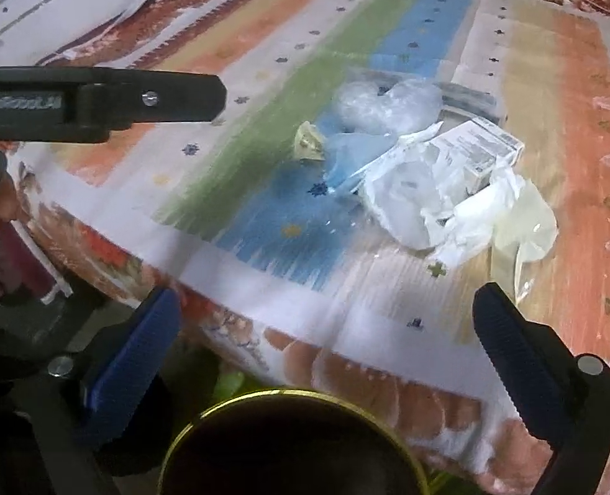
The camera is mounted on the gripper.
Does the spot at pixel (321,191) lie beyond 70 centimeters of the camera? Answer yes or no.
No.
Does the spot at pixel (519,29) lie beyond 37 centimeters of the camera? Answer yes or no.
Yes.
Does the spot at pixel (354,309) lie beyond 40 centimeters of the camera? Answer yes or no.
No.
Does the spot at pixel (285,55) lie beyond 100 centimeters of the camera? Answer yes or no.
No.
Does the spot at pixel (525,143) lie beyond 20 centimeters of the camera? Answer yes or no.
Yes.
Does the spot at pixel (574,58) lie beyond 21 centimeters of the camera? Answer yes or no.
Yes.
